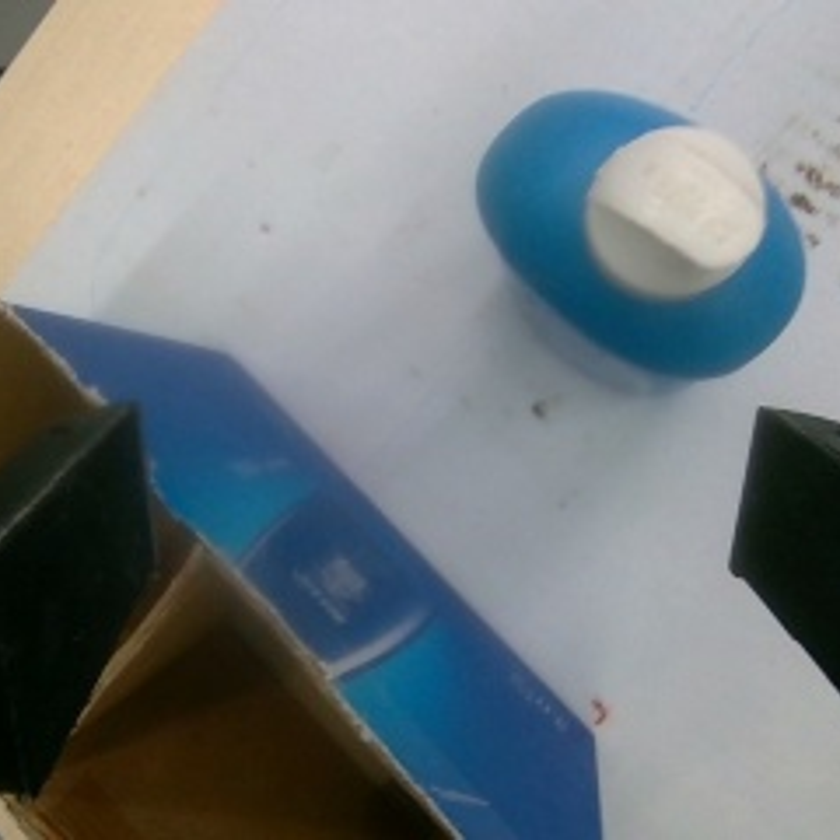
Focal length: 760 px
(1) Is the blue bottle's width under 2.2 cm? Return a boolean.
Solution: false
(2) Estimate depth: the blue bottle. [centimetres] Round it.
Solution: 14
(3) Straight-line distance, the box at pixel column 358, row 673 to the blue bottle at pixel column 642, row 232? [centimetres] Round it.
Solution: 14
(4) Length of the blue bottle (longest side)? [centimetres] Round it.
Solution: 8
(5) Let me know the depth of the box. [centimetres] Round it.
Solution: 21
